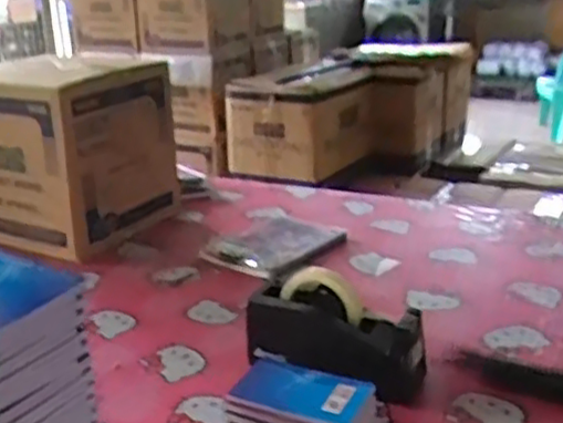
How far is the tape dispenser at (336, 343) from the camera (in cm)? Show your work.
Endpoints: (246, 305), (425, 356)
Real size: about 21.4 cm
Size in pixels = sqrt((425 - 246)^2 + (356 - 305)^2) = 186 px
Focal length: about 760 px
Distance from the camera = focal length * real size / size in pixels = 760 * 21.4 / 186 = 87.4 cm
